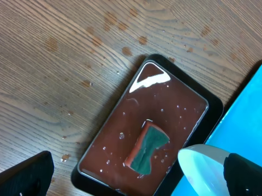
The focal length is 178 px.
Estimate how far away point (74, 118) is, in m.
0.32
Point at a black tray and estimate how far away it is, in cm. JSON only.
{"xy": [87, 164], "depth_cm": 33.1}
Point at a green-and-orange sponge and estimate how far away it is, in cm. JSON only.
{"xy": [149, 147], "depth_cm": 34.5}
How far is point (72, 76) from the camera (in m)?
0.31
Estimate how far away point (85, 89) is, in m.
0.32
